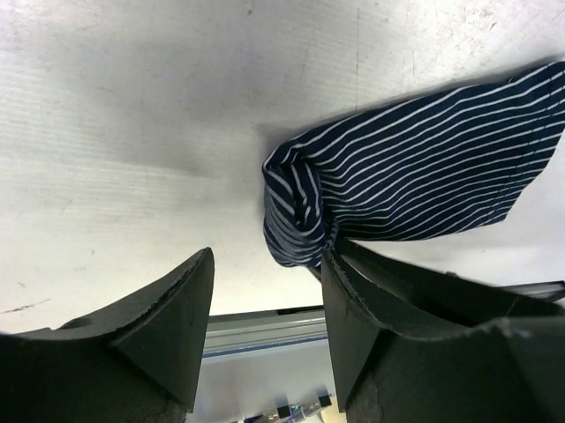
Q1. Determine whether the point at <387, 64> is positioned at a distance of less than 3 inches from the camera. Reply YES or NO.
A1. NO

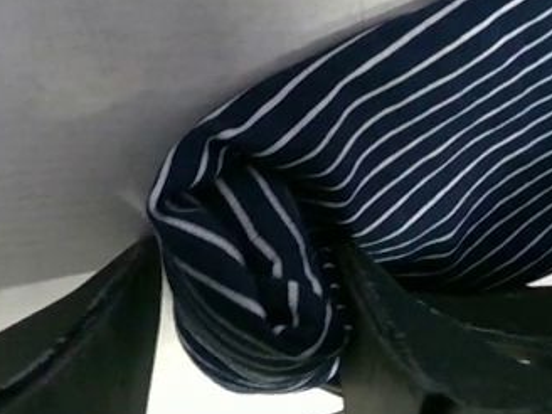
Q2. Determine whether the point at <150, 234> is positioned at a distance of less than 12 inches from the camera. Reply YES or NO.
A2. YES

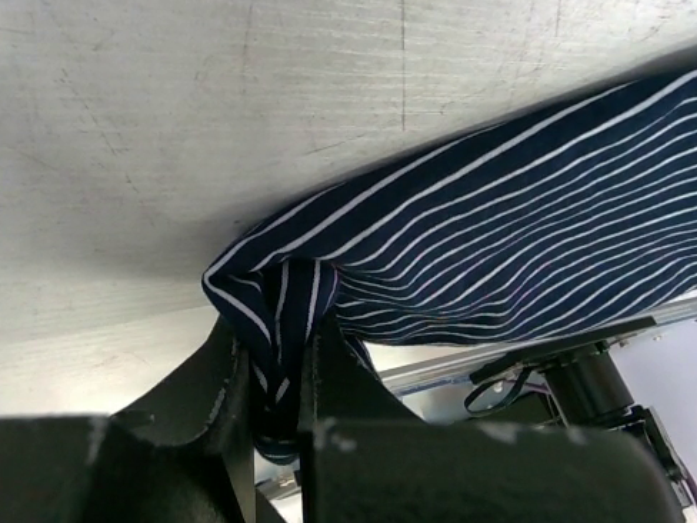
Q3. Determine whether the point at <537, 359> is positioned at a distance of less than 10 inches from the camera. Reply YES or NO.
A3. NO

